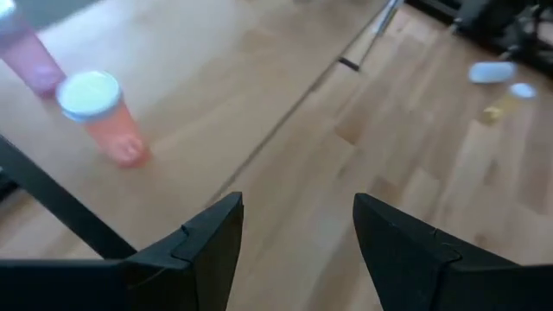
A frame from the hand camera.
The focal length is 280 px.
Q: To point my fingers straight at the white cap at 89,91, up or down in my image?
[A] up
[B] down
A: [A]
Q: Q: lateral offset of the white cap at 89,91 from the end effector's fingertips.
[A] 9.9 centimetres to the left
[B] 9.9 centimetres to the right
A: [A]
Q: Along the viewing direction, how far away is the white cap at 89,91?
[A] 13.0 centimetres
[B] 7.0 centimetres
[C] 2.0 centimetres
[D] 3.8 centimetres
A: [A]
